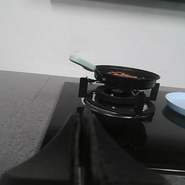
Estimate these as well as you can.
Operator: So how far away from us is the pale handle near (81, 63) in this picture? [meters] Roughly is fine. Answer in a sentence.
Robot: In camera coordinates, the pale handle near (81, 63) has a depth of 0.38 m.
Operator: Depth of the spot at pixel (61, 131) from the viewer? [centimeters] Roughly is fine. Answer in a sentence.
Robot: Looking through the camera, the spot at pixel (61, 131) is about 10 cm away.
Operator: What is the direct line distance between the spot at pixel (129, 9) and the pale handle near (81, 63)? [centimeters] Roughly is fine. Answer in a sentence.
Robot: The spot at pixel (129, 9) and the pale handle near (81, 63) sit about 40 cm from each other.
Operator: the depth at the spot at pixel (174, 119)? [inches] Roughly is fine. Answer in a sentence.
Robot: The estimated depth of the spot at pixel (174, 119) from the camera is 17 in.
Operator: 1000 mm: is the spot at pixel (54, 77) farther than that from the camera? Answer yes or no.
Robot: no
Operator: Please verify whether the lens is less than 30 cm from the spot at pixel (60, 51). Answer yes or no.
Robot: no
